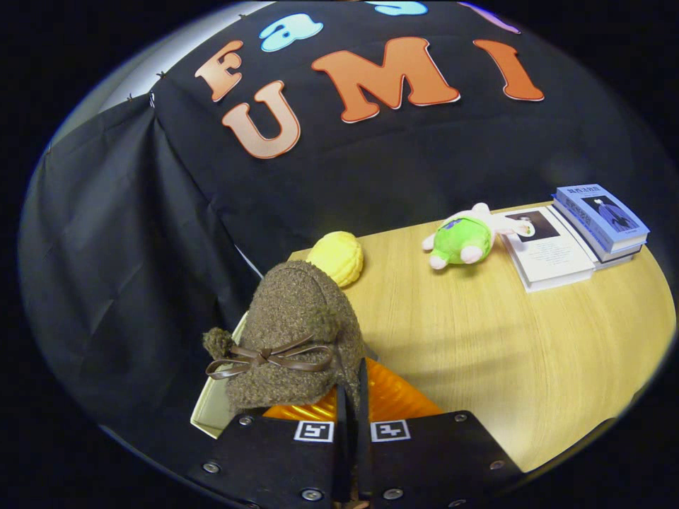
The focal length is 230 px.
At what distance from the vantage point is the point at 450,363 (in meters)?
0.303

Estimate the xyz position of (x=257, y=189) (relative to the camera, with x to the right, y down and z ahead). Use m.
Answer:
(-0.322, -0.295, 0.841)

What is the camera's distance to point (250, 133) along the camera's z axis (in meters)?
0.691

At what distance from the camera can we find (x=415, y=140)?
1.874ft

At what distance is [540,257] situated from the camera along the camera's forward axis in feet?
1.089

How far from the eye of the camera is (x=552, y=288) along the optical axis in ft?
0.973

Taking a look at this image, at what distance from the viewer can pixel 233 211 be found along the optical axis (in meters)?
0.933

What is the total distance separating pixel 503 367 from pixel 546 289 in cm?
19.8

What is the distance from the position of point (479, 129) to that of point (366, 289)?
24.08 inches

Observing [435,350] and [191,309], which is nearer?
[435,350]

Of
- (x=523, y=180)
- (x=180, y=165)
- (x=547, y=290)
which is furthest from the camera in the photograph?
(x=180, y=165)

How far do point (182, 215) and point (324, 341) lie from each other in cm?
98.6

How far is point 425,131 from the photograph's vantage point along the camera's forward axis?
544 millimetres

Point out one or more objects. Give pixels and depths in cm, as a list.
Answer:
- flat white booklet (548, 251): 32.9 cm
- green plush toy (464, 240): 39.4 cm

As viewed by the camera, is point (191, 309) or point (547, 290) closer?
point (547, 290)

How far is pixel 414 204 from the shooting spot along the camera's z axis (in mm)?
710

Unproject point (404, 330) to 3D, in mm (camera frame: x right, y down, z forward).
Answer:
(121, 165, 405)

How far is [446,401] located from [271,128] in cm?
93.7
